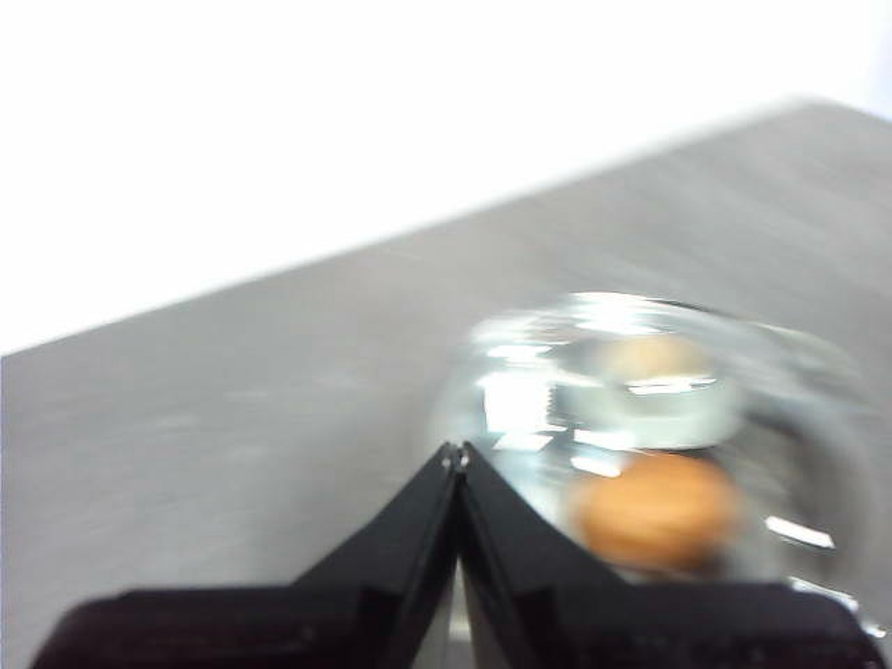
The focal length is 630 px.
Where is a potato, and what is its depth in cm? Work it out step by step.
Pixel: (658, 512)
Edge pixels: (570, 514), (739, 514)
Apparent size = 739 - 570 = 169 px
Real size ≈ 10.2 cm
Depth = focal length · real size / apparent size = 630 · 10.2 / 169 = 38.0 cm
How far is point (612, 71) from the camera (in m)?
0.832
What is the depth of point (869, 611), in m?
0.394
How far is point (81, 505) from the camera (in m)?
0.524
